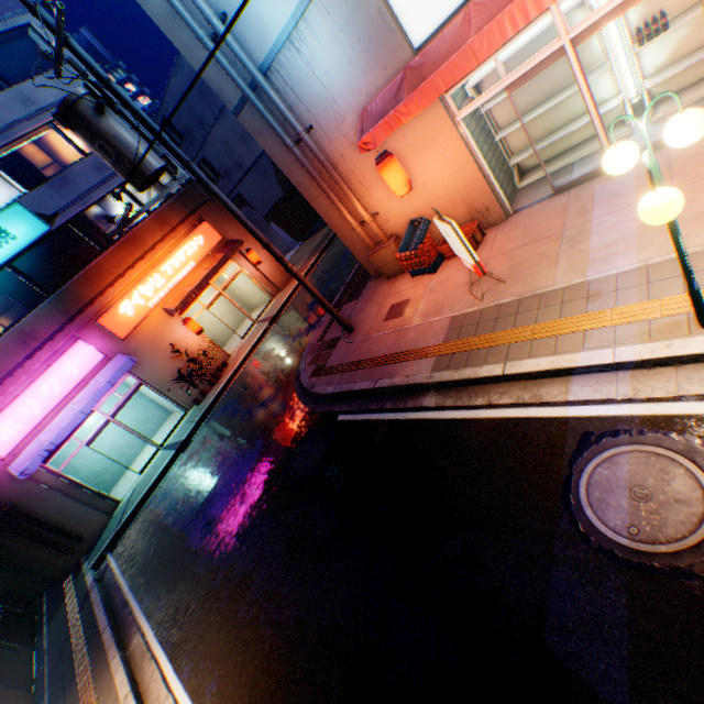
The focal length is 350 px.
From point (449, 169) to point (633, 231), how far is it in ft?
12.8

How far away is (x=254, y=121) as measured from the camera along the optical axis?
8.80m

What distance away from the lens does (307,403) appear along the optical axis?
365 inches

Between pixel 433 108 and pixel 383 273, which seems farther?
pixel 383 273

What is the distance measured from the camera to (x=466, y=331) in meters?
6.46

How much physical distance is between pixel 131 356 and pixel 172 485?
18.1 feet

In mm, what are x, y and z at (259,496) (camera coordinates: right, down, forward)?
(-2086, 3246, 7898)

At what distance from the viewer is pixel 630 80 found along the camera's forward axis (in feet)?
22.6

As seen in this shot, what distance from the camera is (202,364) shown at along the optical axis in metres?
16.2

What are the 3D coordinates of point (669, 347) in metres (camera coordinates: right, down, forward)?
(3.52, -0.05, 3.90)

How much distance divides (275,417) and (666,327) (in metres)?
8.61

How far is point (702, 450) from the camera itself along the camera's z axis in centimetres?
331

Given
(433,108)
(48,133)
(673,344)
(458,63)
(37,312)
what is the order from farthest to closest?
(48,133)
(37,312)
(433,108)
(458,63)
(673,344)

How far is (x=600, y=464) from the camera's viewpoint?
3.79 metres

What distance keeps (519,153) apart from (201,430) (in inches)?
540

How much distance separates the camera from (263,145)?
9234 millimetres

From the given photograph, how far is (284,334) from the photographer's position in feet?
48.5

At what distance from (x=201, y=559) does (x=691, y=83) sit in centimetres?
1371

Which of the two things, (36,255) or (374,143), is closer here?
(374,143)

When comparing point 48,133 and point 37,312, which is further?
point 48,133

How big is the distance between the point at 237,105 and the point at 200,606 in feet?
36.4

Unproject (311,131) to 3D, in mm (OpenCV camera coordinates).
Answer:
(-957, -5257, 8391)

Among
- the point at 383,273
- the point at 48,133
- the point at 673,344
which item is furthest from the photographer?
the point at 48,133
